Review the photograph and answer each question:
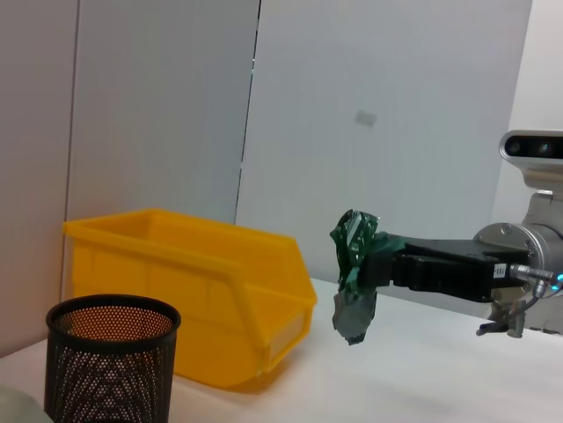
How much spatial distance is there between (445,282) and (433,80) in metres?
0.488

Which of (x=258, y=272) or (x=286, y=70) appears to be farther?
(x=286, y=70)

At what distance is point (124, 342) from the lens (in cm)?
30.9

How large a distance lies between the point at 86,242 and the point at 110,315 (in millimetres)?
140

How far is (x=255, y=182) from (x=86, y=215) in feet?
1.223

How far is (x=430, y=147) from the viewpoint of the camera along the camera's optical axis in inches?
31.67

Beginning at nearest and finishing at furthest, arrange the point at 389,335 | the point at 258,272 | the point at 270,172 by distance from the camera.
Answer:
the point at 258,272 → the point at 389,335 → the point at 270,172

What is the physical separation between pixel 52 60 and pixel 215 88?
0.305 meters

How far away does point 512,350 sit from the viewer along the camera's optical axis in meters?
0.660

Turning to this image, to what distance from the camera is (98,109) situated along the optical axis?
551 millimetres

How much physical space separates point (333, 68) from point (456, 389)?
0.502m

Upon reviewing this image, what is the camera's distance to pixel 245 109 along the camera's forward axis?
87.6cm

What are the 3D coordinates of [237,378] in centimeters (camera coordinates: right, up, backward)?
(-3.3, -14.1, -46.1)

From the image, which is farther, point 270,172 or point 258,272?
point 270,172

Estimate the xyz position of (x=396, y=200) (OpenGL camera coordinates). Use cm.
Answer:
(18.6, 2.1, -83.0)

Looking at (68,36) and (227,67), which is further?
(227,67)

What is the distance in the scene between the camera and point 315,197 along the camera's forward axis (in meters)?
0.869

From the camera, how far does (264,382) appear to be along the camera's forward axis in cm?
49.9

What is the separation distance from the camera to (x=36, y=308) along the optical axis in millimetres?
522

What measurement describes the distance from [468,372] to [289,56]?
52.8 centimetres

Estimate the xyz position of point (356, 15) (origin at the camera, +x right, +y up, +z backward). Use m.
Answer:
(0.121, 0.297, -0.808)

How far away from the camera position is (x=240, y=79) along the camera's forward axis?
838mm

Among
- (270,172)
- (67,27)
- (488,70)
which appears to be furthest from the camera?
(270,172)
